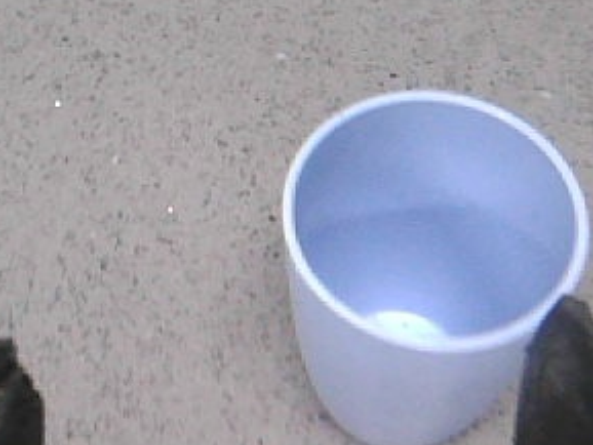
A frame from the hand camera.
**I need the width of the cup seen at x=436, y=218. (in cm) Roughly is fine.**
about 7 cm

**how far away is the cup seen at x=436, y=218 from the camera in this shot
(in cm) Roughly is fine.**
about 32 cm

